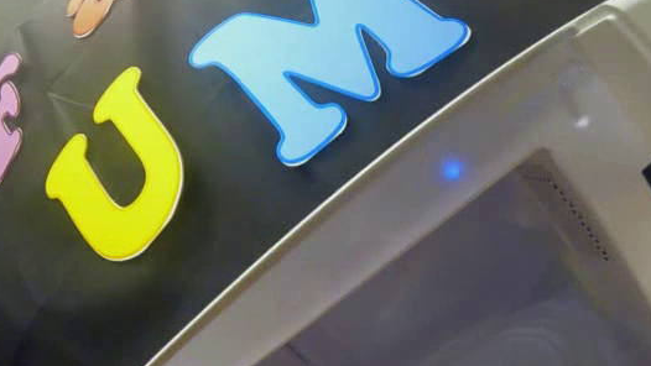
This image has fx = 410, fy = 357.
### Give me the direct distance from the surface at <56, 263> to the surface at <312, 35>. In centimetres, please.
64.1

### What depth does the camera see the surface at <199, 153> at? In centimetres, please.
60.6

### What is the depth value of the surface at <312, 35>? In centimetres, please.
57.2

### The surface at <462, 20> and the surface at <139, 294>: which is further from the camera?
surface at <139, 294>

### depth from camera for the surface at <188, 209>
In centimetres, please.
60.4

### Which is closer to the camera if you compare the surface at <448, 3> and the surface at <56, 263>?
surface at <448, 3>

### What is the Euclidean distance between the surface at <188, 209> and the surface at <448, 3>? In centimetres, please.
52.1

